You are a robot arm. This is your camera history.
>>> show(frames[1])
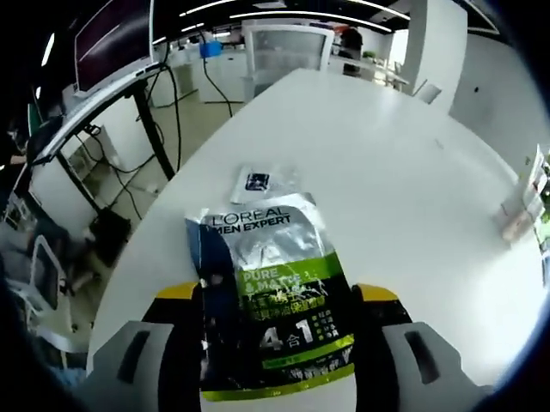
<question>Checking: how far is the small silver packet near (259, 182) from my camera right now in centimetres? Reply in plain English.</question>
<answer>From where the picture was taken, the small silver packet near (259, 182) is about 18.6cm away.</answer>
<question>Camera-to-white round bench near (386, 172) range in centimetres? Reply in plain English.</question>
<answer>The white round bench near (386, 172) is at a depth of 20.6cm.</answer>
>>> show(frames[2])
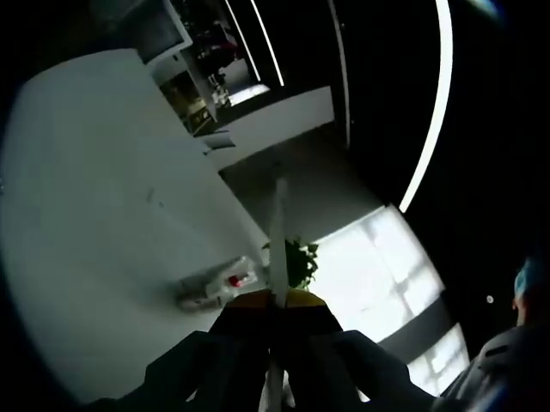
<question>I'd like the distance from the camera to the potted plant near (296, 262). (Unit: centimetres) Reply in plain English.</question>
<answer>The estimated depth of the potted plant near (296, 262) from the camera is 106.9cm.</answer>
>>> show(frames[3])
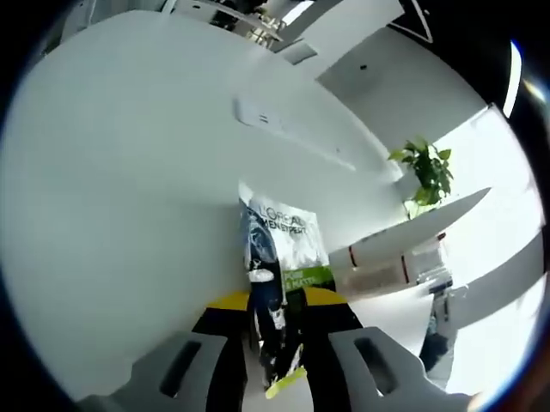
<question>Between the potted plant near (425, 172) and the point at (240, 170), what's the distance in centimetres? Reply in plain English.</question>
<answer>Measured in 3D, the distance from the potted plant near (425, 172) to the point at (240, 170) is 88.3cm.</answer>
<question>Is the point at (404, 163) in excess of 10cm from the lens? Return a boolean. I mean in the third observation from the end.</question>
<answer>True</answer>
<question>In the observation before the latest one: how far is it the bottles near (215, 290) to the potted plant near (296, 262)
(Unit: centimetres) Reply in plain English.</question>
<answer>The segment joining the bottles near (215, 290) and the potted plant near (296, 262) has a length of 83.4cm.</answer>
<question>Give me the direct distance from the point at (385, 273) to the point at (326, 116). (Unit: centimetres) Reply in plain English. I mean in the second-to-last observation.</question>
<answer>Between the point at (385, 273) and the point at (326, 116), the distance is 269.2cm.</answer>
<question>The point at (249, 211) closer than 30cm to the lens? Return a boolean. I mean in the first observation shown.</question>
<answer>True</answer>
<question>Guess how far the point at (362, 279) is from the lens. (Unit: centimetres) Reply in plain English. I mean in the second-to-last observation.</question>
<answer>Judging by eye, the point at (362, 279) is 218.6cm from the camera.</answer>
